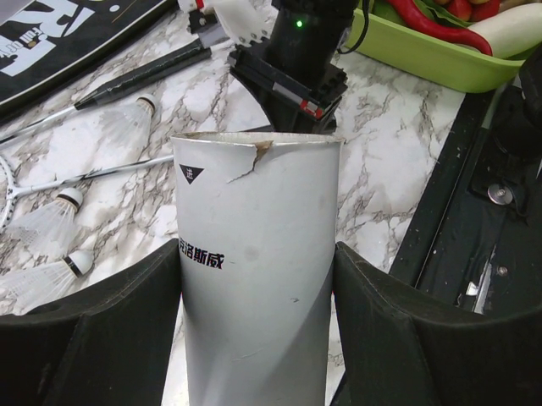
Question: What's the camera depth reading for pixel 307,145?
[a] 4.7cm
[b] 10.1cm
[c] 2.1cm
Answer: [b]

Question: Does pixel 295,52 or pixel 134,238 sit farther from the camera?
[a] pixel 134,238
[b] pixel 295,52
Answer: [a]

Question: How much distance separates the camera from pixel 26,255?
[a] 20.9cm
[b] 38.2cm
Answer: [b]

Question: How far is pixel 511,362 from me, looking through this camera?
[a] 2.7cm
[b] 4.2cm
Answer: [b]

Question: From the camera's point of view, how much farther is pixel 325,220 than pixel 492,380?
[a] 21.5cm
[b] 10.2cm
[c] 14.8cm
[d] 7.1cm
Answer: [d]

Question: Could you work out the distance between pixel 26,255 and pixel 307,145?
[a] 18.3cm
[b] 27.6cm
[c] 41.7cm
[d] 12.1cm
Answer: [c]

